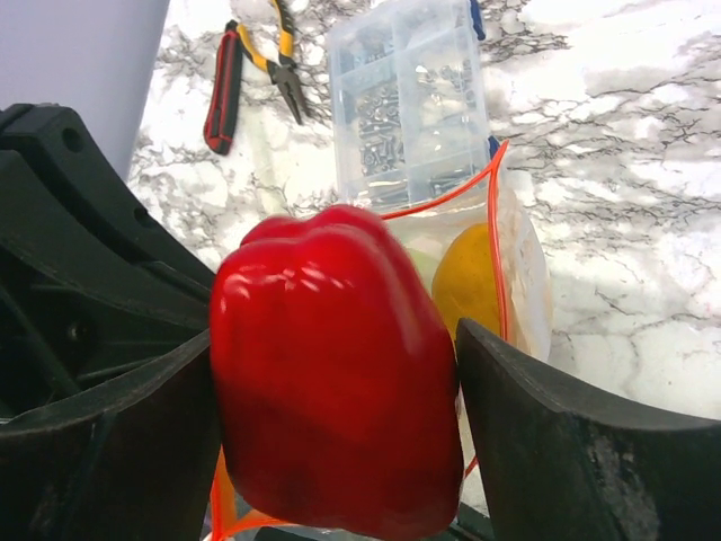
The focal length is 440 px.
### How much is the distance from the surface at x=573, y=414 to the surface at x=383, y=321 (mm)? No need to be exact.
47 millimetres.

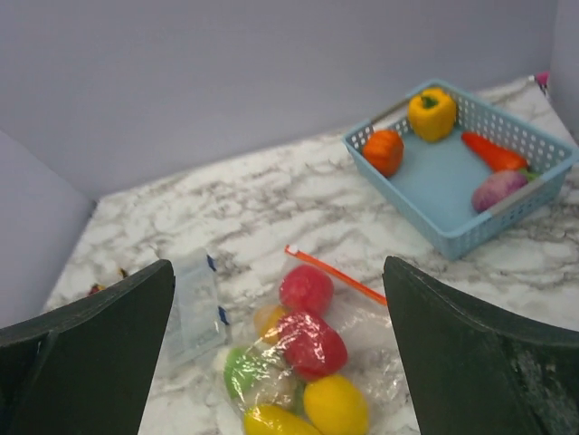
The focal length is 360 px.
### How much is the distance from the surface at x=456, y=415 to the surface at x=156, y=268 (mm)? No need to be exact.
104 millimetres.

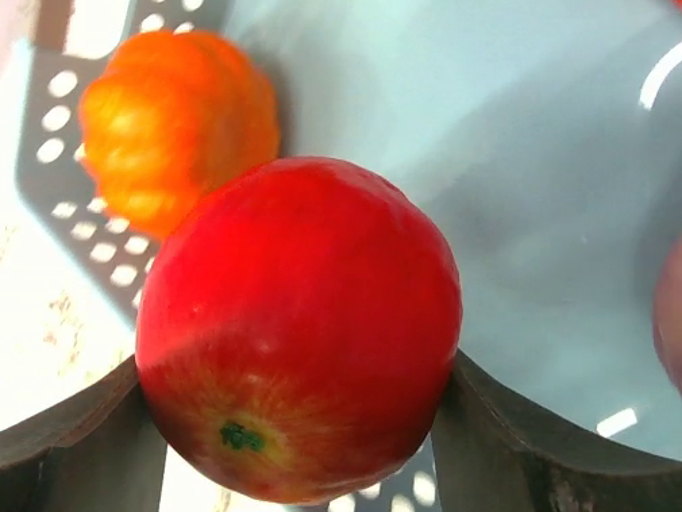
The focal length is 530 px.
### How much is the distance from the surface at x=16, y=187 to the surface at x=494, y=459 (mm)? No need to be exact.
215 millimetres.

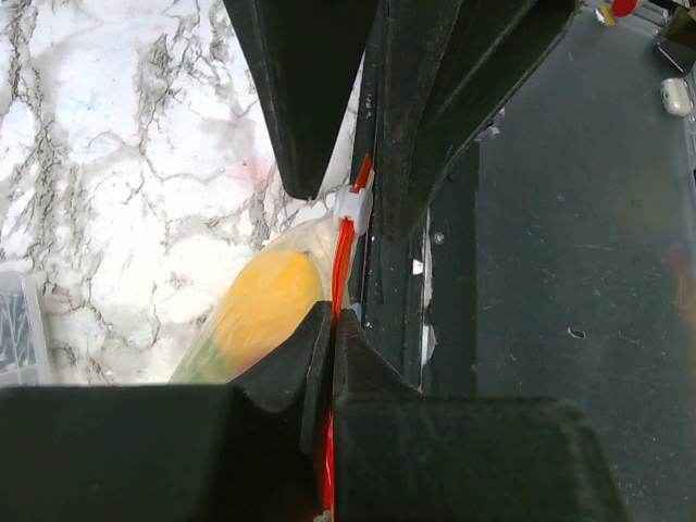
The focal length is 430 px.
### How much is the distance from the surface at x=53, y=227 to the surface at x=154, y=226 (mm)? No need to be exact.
75 millimetres.

